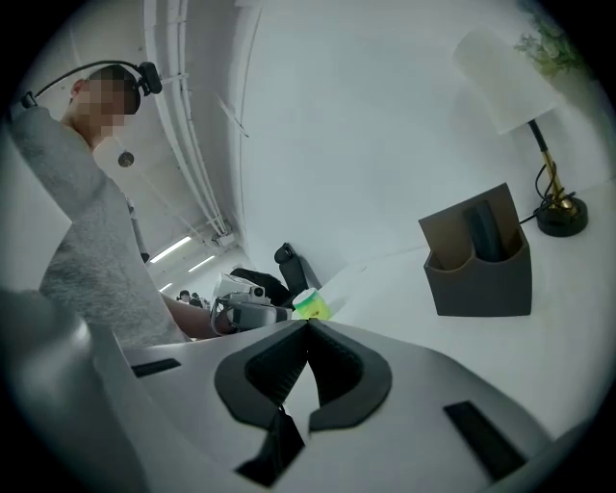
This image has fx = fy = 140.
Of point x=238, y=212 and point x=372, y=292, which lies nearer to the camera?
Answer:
Point x=372, y=292.
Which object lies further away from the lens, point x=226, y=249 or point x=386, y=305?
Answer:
Point x=226, y=249.
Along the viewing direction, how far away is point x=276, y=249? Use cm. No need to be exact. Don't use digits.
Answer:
One hundred ninety-five centimetres.
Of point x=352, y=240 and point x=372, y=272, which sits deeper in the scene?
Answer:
Point x=352, y=240.
